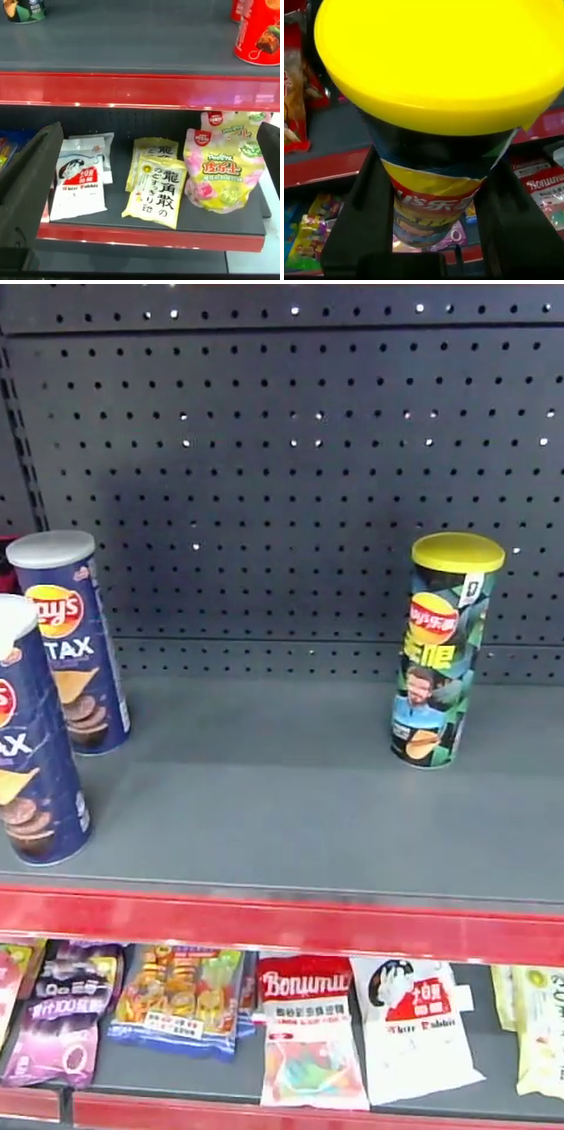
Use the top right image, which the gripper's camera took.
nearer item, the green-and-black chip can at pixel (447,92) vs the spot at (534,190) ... the green-and-black chip can at pixel (447,92)
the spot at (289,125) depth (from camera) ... 42.5cm
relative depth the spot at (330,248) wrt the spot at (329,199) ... -77.6cm
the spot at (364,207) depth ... 7.7cm
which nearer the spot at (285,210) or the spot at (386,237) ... the spot at (386,237)
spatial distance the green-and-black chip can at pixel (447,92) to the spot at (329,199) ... 88.4cm
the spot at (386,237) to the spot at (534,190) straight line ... 72.0cm
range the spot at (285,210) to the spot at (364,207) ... 91.2cm
